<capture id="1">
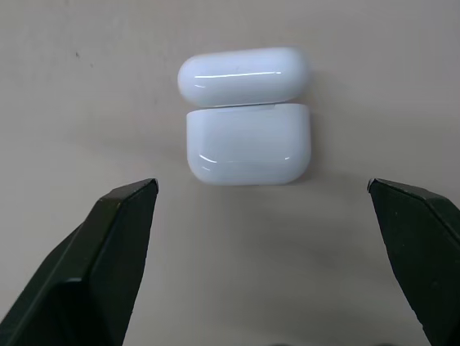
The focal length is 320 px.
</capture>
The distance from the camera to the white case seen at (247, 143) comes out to 4.8 inches.
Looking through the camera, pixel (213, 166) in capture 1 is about 4.8 inches away.
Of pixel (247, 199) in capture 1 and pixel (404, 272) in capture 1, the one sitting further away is pixel (247, 199) in capture 1.
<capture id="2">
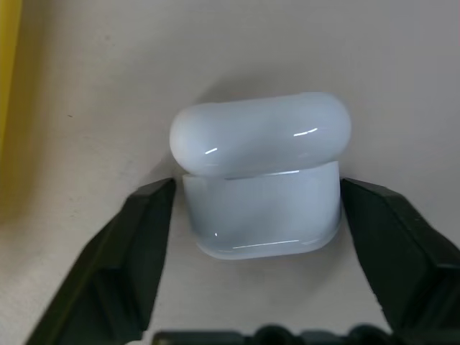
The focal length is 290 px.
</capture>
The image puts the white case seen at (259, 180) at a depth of 3.3 inches.
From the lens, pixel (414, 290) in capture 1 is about 3.0 inches away.
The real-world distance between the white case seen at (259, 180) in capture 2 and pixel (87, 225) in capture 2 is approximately 2.5 inches.
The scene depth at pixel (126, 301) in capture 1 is 2.9 inches.
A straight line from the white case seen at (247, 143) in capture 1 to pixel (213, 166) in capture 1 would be 0.6 inches long.
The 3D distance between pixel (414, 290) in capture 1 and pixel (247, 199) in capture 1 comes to 2.5 inches.
